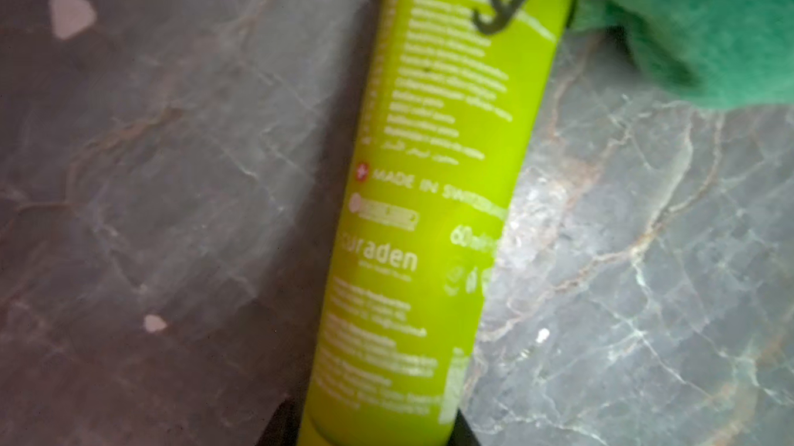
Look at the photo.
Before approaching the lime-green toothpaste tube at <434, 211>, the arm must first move 1.2 cm to the right and 5.4 cm up.
